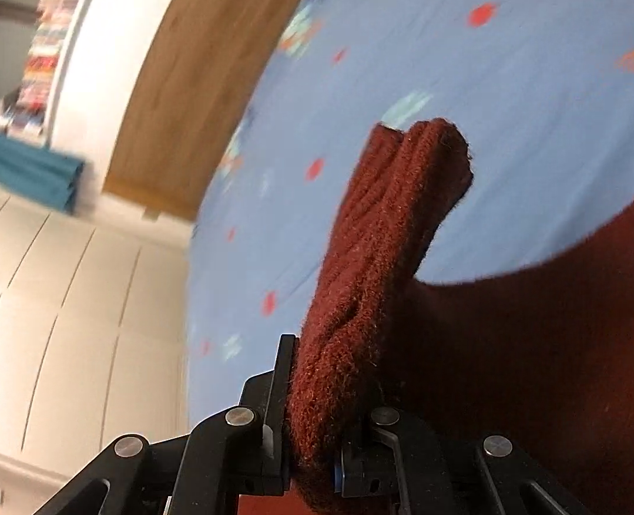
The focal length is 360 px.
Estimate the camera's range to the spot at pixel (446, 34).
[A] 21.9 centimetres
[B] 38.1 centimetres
B
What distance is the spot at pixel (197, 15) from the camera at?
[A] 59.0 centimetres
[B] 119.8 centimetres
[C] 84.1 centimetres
B
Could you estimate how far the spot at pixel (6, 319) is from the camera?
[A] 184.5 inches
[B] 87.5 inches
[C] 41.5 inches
C
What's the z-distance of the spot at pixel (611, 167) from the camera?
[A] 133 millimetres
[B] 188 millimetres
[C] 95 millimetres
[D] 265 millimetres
B
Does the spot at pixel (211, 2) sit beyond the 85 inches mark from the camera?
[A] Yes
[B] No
B
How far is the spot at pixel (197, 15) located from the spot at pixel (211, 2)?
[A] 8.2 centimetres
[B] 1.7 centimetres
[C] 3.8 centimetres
A
